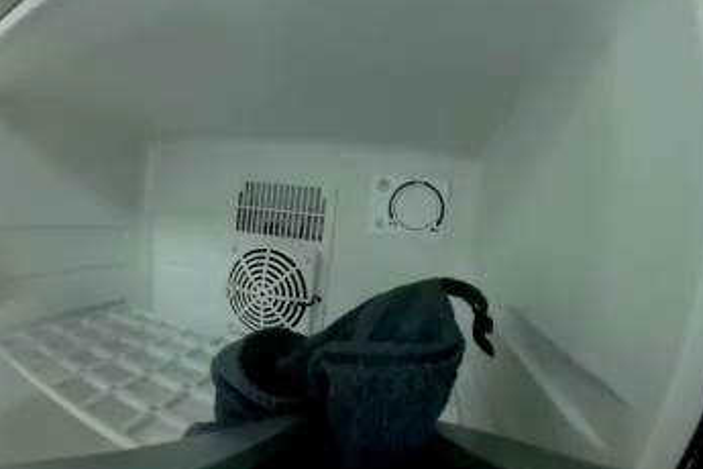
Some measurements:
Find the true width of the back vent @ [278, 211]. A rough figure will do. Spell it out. two inches
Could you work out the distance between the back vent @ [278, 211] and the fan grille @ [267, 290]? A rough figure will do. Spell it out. three inches
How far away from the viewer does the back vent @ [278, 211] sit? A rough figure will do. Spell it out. eleven inches
